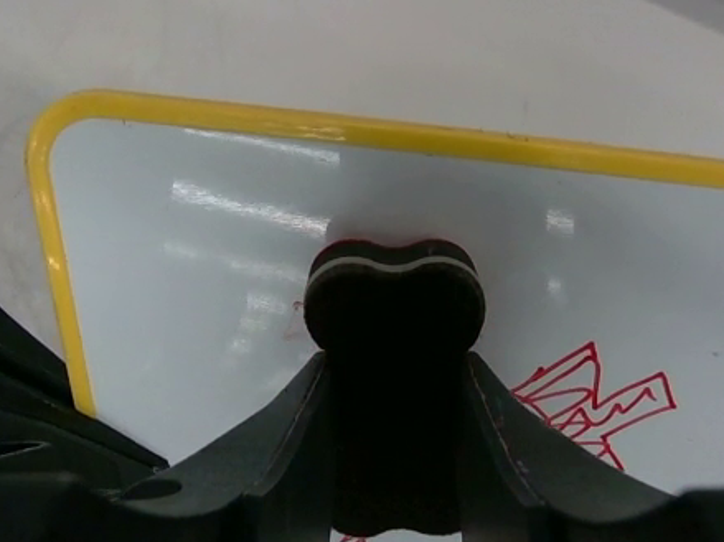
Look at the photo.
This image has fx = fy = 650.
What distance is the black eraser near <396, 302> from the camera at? 13.7 centimetres, roughly.
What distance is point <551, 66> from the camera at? 37.9 centimetres, roughly.
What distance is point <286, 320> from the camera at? 18.7 centimetres, roughly.
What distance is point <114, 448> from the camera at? 20.6 centimetres, roughly.
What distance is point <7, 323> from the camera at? 20.1 centimetres, roughly.
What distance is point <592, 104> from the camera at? 37.4 centimetres, roughly.
